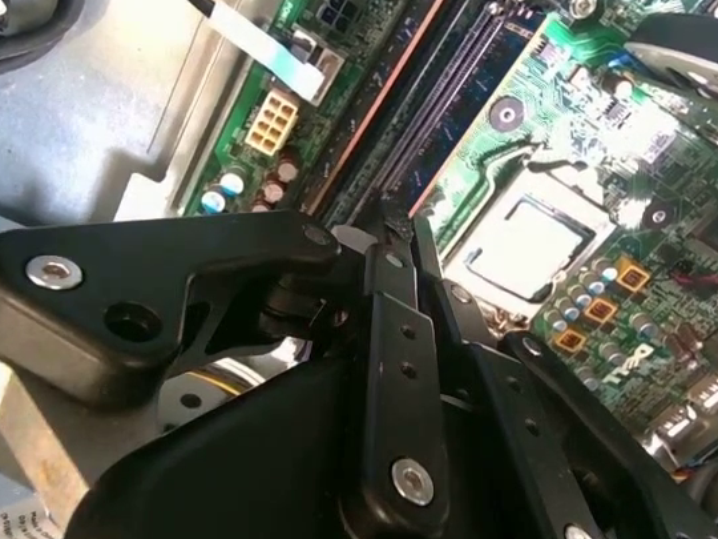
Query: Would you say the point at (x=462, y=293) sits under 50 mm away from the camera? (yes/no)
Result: no
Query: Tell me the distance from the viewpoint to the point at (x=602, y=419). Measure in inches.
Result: 4.0 in, roughly.
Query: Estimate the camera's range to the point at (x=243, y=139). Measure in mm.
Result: 177 mm or so.
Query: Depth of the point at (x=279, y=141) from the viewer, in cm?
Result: The camera is 16.7 cm from the point at (x=279, y=141).
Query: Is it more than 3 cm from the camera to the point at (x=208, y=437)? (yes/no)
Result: yes
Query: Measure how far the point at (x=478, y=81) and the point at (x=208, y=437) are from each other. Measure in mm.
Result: Estimated: 140 mm.
